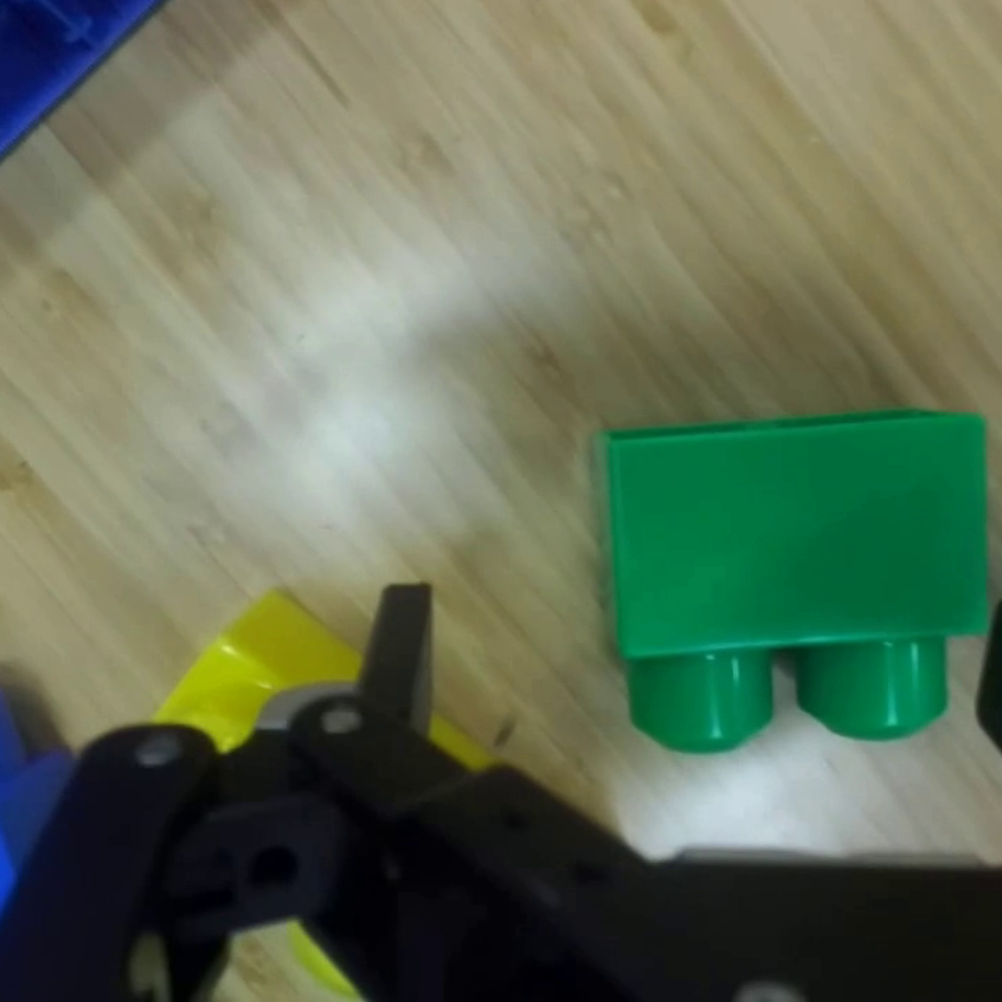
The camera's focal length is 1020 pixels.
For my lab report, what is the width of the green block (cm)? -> 6.0 centimetres
